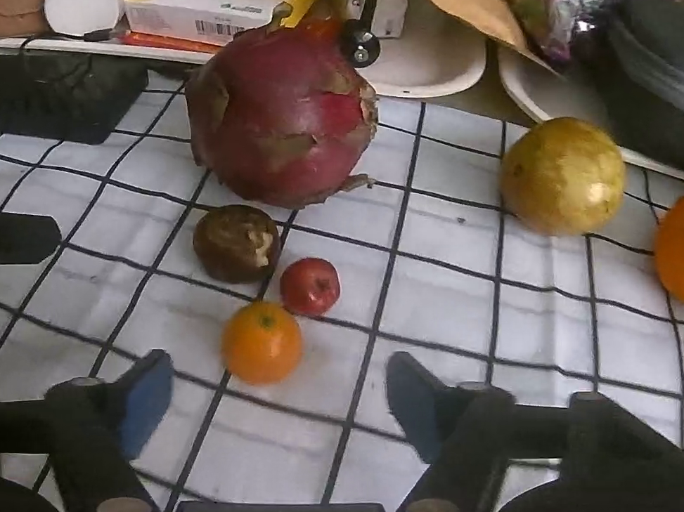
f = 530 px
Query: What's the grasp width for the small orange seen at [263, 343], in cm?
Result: The small orange seen at [263, 343] is roughly 2.7 cm across.
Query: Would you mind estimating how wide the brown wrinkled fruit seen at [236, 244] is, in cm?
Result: From the image, the width of the brown wrinkled fruit seen at [236, 244] is estimated at 3.4 cm.
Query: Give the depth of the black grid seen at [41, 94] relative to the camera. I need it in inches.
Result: The black grid seen at [41, 94] has a depth from the camera of 11.3 in.
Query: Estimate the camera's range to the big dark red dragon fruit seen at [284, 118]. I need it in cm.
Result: The big dark red dragon fruit seen at [284, 118] is at a depth of 18.7 cm.
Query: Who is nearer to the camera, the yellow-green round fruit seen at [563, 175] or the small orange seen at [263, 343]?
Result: In this photo, of the yellow-green round fruit seen at [563, 175] and the small orange seen at [263, 343], the one closer to the camera is the small orange.
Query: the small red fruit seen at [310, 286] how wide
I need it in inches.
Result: To fit around the small red fruit seen at [310, 286], the fingers should spread 0.9 in.
